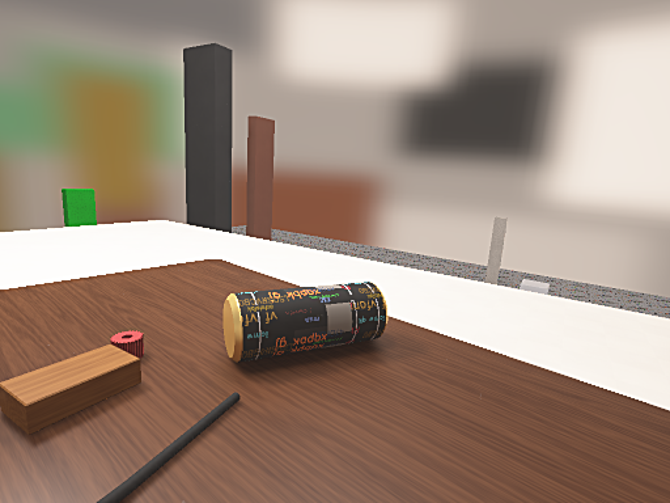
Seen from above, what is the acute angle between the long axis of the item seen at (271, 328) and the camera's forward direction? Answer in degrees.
63
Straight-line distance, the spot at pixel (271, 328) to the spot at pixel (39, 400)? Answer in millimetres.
138
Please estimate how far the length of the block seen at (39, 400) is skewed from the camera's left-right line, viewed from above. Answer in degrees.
59
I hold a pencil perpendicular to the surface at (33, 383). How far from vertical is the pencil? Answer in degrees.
0
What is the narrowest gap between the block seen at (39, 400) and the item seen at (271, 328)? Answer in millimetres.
61
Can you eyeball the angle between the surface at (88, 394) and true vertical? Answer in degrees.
0
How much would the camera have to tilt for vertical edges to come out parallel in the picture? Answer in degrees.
12
